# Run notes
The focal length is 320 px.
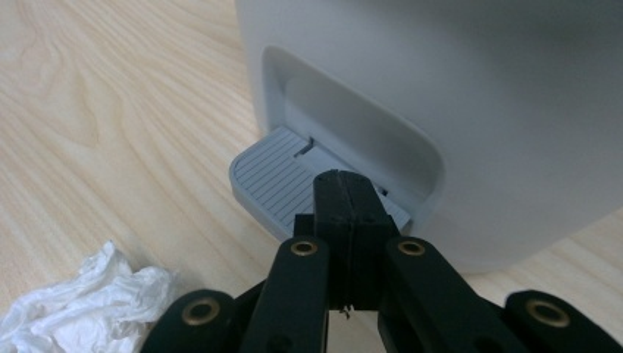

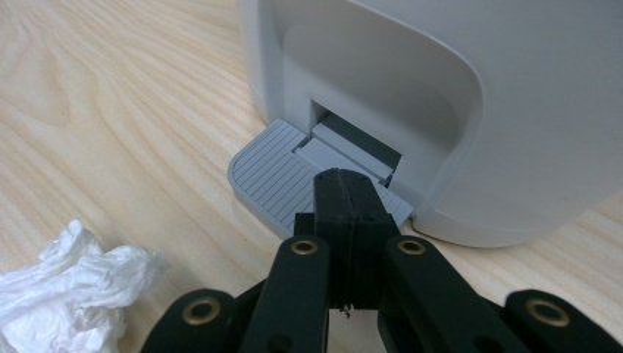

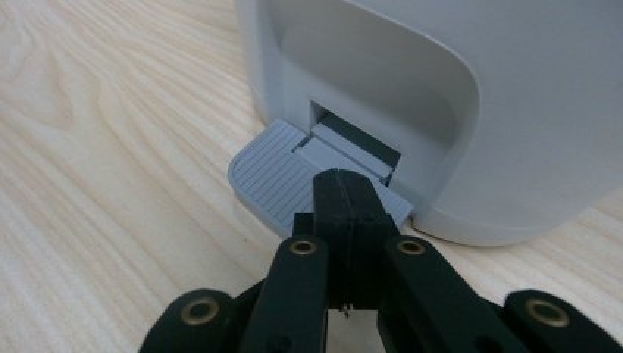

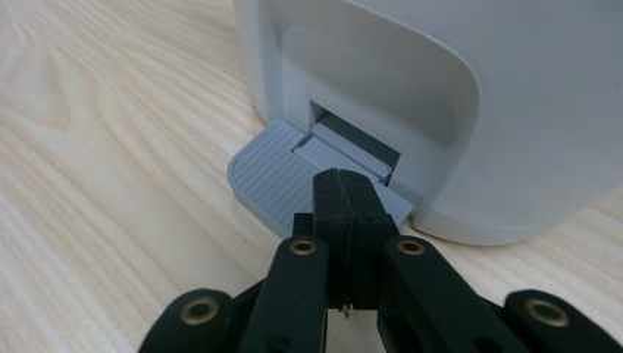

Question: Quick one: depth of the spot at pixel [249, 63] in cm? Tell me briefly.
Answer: Close to 12.5cm.

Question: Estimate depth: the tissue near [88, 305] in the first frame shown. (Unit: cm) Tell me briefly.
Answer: The camera is 10.1cm from the tissue near [88, 305] in the first frame shown.

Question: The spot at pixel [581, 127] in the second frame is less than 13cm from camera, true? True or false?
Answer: true

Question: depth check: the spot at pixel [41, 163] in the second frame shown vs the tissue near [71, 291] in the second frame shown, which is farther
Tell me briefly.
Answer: The spot at pixel [41, 163] in the second frame shown is the farther one.

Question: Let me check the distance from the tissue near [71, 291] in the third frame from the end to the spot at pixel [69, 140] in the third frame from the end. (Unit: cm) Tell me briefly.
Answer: Around 9.5cm.

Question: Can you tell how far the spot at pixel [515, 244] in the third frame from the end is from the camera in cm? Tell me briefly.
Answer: I'd say 11.5cm.

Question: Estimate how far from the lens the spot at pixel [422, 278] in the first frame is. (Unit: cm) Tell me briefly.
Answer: I'd estimate 5.8cm.

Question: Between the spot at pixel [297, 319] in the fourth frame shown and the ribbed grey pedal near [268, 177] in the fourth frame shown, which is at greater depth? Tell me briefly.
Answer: I'd go with the ribbed grey pedal near [268, 177] in the fourth frame shown.

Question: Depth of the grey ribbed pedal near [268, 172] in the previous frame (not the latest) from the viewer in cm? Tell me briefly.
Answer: About 12.6cm.

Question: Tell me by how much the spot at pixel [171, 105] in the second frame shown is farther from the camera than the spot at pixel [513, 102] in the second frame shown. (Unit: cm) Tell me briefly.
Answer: My estimate is 9.6cm.

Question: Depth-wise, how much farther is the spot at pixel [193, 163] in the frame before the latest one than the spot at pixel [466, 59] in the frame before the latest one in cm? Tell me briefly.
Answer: It's 7.7cm deeper.

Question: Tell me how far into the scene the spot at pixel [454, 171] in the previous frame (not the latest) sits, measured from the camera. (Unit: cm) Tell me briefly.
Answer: I'd estimate 8.9cm.

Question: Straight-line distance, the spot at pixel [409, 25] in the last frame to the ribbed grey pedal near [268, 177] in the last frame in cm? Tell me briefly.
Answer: That's roughly 7.6cm.

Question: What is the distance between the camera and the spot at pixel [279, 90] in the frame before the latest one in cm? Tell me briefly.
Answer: Approximately 12.7cm.

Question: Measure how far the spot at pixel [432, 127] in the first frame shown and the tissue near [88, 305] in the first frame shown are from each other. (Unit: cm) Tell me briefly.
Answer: The distance is about 11.6cm.

